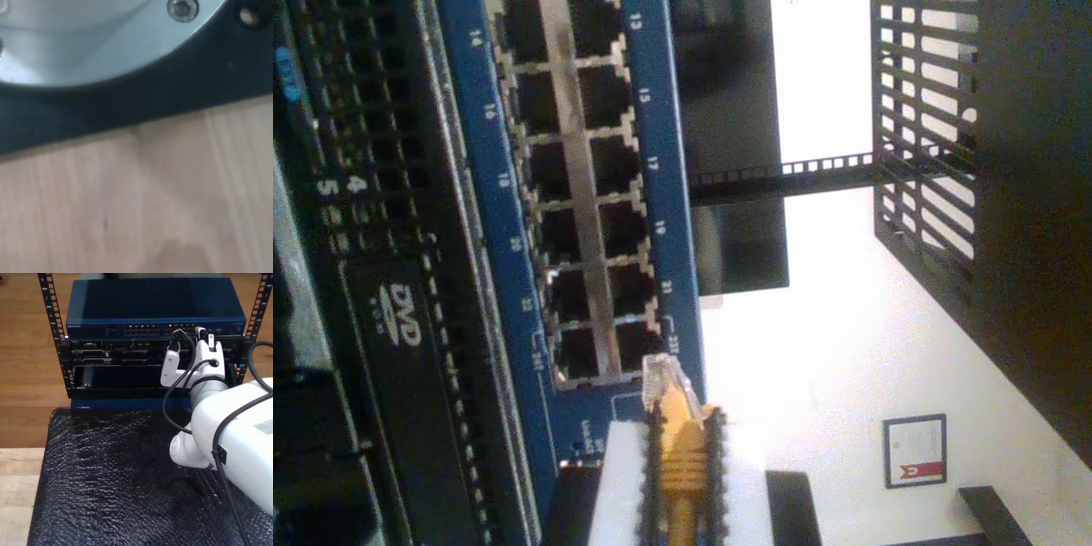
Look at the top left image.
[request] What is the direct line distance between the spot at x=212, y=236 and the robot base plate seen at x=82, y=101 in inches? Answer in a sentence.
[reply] As the crow flies, the spot at x=212, y=236 to the robot base plate seen at x=82, y=101 is 2.3 inches.
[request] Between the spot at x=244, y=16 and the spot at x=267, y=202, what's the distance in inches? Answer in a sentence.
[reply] Measured point to point, the spot at x=244, y=16 and the spot at x=267, y=202 are 2.2 inches apart.
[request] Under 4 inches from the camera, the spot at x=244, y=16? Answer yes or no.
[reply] no
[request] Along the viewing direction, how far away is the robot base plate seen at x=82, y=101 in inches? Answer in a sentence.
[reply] Along the camera's viewing axis, the robot base plate seen at x=82, y=101 is 6.5 inches out.
